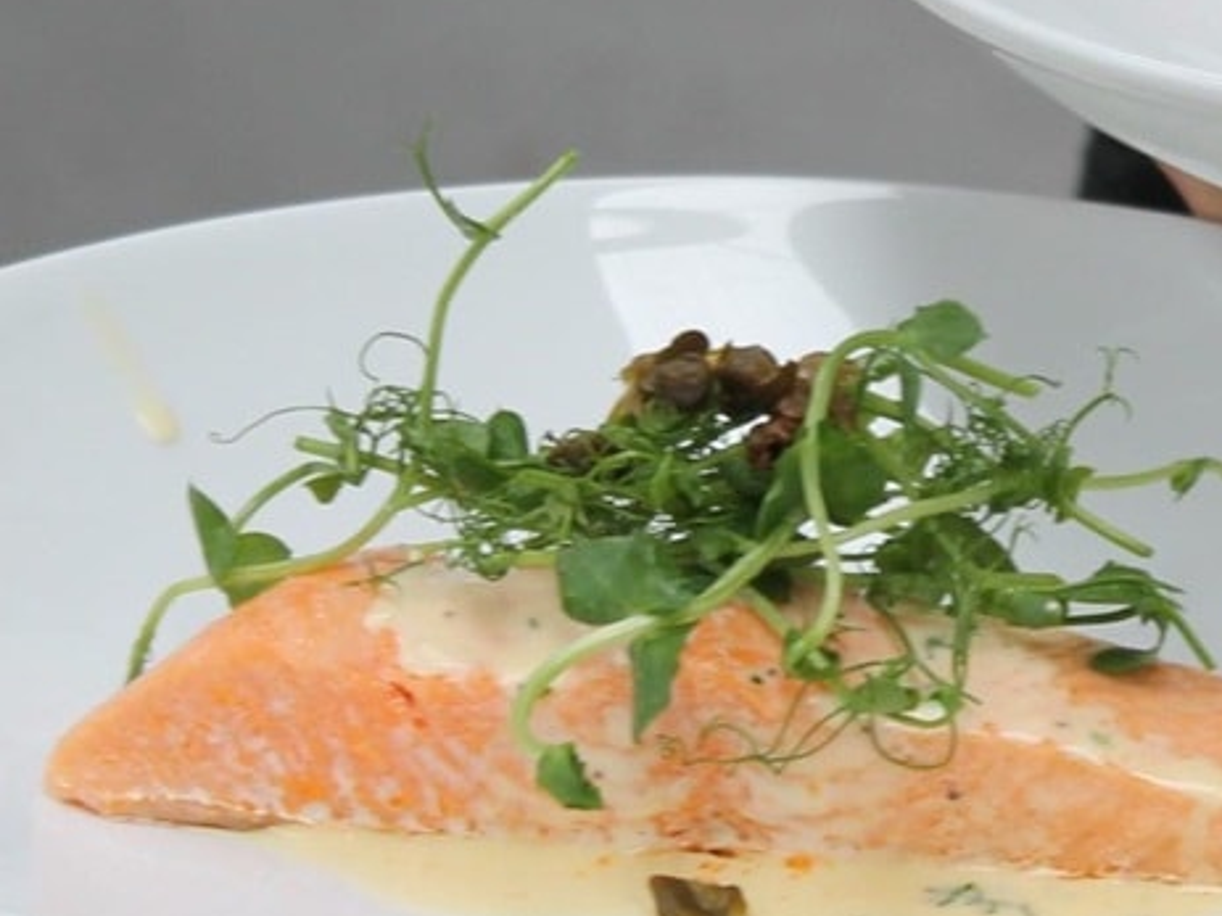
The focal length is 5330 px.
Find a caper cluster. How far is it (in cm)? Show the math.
Pixel: (711, 394)
Edges: (552, 439), (848, 381)
Apparent size = √((848 - 552)² + (439 - 381)²) = 302 px
Actual size ≈ 3.5 cm
Depth = focal length × actual size / apparent size = 5330 × 3.5 / 302 = 61.8 cm
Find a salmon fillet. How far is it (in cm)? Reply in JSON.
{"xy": [721, 737], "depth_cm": 62.0}
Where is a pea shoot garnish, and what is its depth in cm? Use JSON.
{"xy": [732, 510], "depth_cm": 62.7}
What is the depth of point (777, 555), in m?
0.620
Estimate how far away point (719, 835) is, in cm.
61.7
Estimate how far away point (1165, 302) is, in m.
0.661
